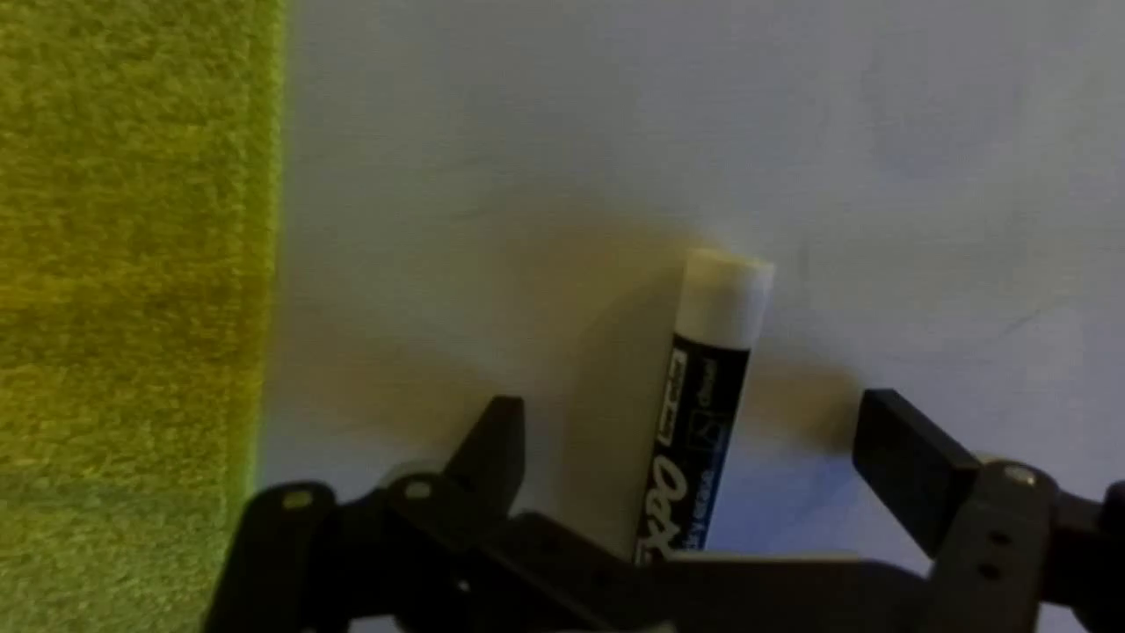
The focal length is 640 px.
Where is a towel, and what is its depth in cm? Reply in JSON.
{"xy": [142, 80], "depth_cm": 12.5}
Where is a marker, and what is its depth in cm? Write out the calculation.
Location: (728, 282)
Edge pixels: (661, 404), (734, 419)
Size in pixels = √((734 − 661)² + (419 − 404)²) = 75 px
True size ≈ 1.6 cm
Distance = focal length × true size ÷ size in pixels = 640 × 1.6 ÷ 75 = 13.7 cm
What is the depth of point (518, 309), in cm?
14.7
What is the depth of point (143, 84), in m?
0.13
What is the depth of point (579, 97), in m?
0.14
